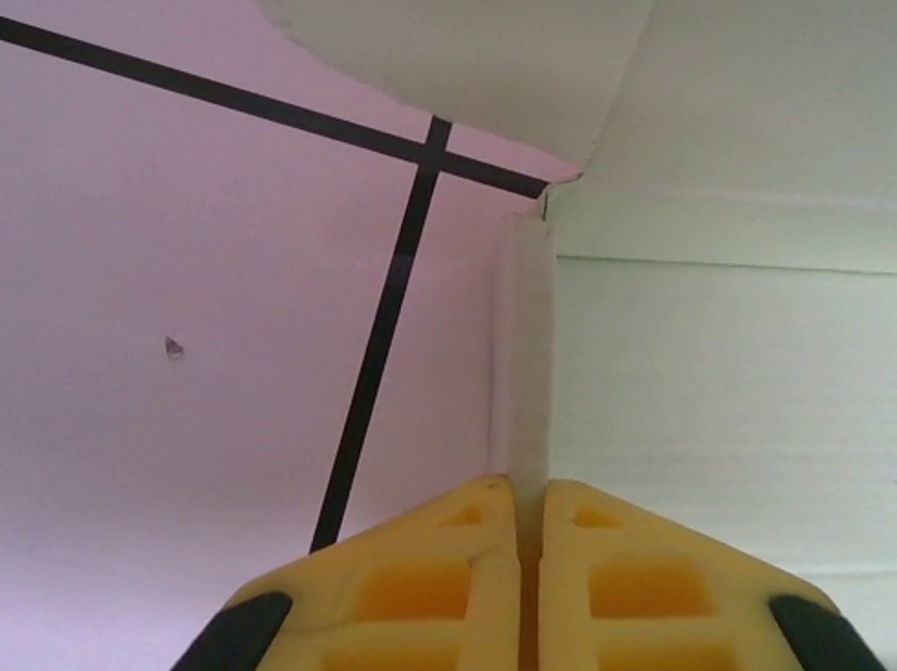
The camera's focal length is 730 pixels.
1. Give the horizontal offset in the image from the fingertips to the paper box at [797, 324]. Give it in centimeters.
Right: 5.2 centimeters.
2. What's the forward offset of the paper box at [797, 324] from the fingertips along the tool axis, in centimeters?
Approximately 4.9 centimeters.
